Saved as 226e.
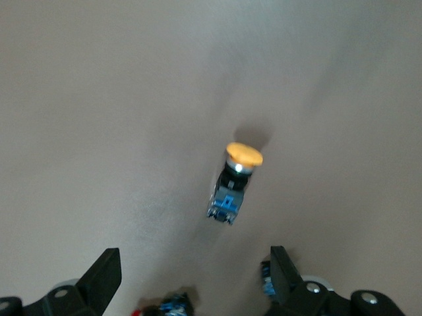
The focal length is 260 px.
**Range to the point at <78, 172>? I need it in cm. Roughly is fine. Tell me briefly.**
About 30 cm from the camera.

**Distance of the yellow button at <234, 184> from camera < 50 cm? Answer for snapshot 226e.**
yep

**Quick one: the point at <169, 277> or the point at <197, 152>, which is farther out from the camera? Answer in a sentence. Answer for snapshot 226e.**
The point at <169, 277> is more distant.

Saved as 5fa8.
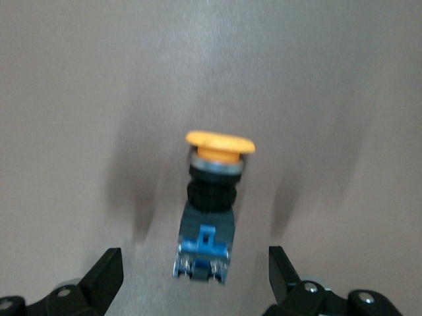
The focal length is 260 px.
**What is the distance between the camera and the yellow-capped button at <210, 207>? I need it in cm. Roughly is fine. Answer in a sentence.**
It's roughly 14 cm from the lens.

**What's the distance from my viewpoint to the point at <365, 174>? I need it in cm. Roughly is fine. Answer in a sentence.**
I'd say 17 cm.

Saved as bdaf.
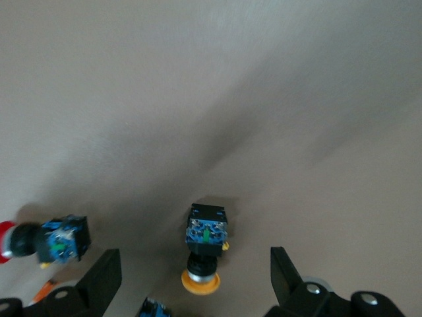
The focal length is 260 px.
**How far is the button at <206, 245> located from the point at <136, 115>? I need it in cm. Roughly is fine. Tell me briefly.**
Around 13 cm.

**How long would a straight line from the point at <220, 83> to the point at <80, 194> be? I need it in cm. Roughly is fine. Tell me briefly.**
~17 cm

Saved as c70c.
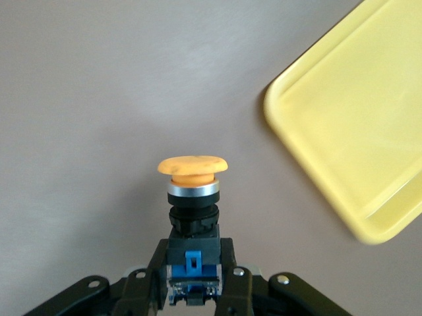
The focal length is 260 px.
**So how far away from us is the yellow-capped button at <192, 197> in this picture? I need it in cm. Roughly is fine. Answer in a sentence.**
That's 13 cm.

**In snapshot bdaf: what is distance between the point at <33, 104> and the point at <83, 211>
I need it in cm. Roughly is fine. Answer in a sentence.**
It comes to 11 cm.

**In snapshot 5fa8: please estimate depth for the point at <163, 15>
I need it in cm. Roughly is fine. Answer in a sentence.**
The depth is 16 cm.

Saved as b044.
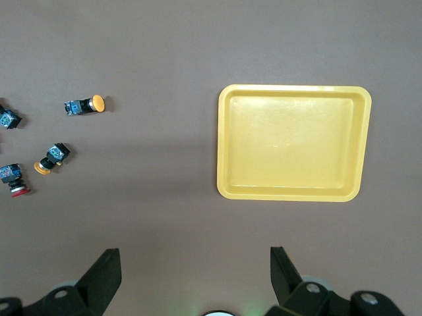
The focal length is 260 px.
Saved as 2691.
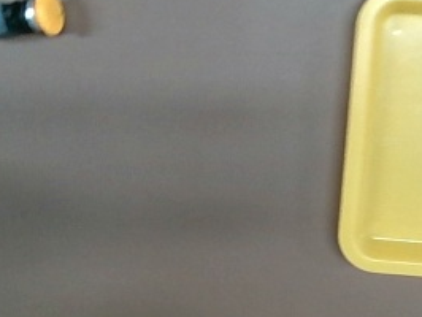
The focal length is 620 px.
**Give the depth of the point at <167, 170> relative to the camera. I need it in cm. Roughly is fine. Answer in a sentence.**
It's 61 cm away.

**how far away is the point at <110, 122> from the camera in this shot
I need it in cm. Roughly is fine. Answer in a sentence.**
The camera is 61 cm from the point at <110, 122>.

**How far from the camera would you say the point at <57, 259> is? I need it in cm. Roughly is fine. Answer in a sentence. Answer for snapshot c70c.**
I'd say 30 cm.

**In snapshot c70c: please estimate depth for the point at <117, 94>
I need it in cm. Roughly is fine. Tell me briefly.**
28 cm from the camera.

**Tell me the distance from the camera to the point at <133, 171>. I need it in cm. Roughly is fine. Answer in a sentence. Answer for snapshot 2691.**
I'd estimate 62 cm.

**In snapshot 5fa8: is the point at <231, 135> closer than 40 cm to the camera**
yep

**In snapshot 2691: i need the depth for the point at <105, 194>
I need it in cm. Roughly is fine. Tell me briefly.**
Roughly 63 cm.

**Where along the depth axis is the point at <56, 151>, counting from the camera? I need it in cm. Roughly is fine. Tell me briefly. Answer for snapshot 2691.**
Somewhere near 63 cm.

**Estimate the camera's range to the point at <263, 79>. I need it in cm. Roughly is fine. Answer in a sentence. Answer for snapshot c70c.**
That's 30 cm.

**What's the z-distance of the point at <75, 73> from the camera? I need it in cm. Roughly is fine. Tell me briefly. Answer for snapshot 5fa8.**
16 cm from the camera.

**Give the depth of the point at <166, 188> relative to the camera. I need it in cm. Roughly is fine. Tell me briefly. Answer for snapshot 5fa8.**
Roughly 17 cm.

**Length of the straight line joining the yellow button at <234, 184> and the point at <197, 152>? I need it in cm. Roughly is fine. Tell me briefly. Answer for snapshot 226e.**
Just about 6 cm.

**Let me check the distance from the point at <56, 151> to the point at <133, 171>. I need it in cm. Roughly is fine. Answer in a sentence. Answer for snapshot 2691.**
I'd say 8 cm.

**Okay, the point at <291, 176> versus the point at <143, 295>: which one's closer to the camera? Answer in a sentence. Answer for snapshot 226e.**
The point at <291, 176> is closer to the camera.

